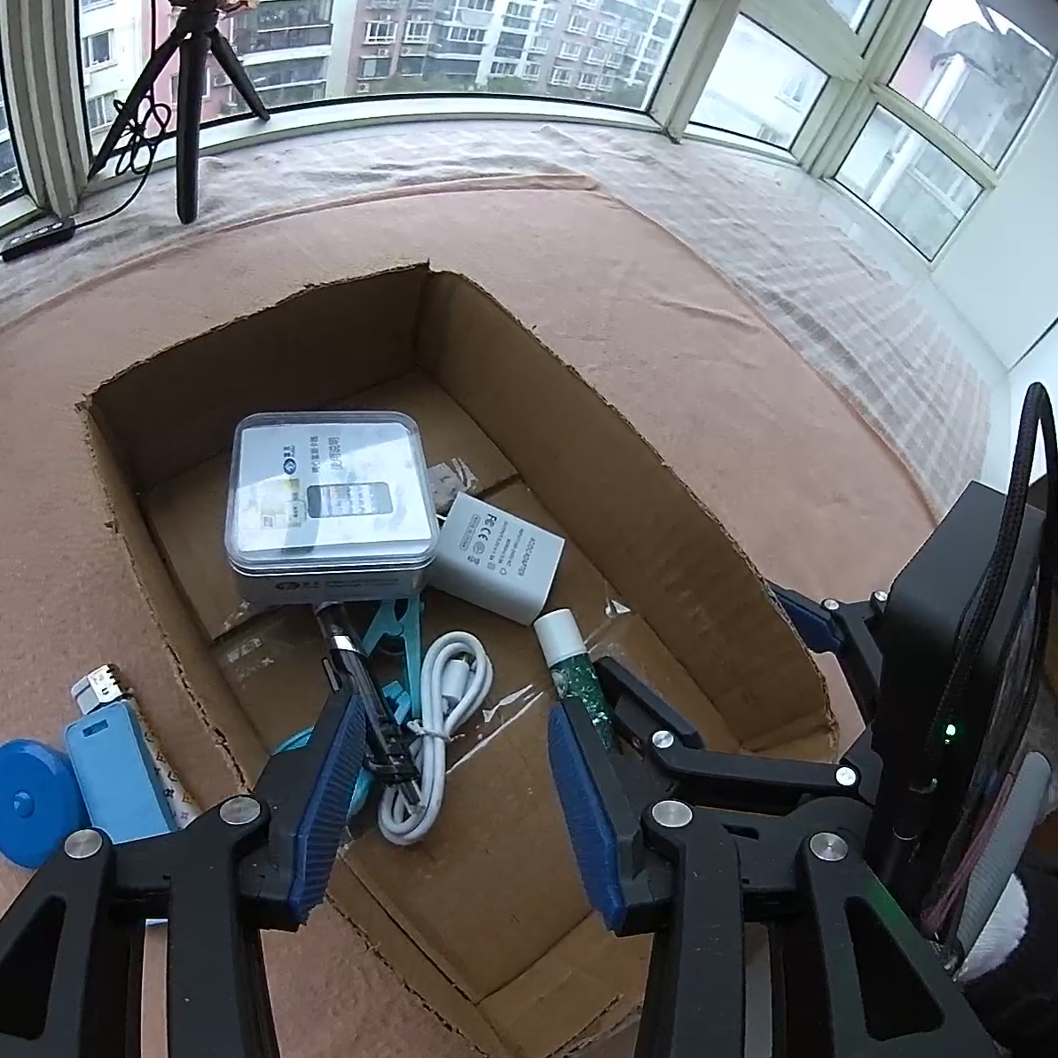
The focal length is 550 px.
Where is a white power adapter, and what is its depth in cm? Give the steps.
Location: (500, 559)
Endpoints: (477, 606), (515, 515)
Size in the image = √((515 − 477)² + (606 − 515)²) = 99 px
Actual size ≈ 3.8 cm
Depth = focal length × actual size ÷ size in the image = 550 × 3.8 ÷ 99 = 21.1 cm
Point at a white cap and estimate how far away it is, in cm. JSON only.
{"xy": [563, 648], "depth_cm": 19.5}
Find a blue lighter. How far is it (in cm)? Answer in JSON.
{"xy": [116, 784], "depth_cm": 15.0}
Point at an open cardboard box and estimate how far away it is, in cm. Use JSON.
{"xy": [674, 498], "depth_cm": 19.3}
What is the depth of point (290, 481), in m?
0.178
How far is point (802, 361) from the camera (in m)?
0.377
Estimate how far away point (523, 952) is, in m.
0.158
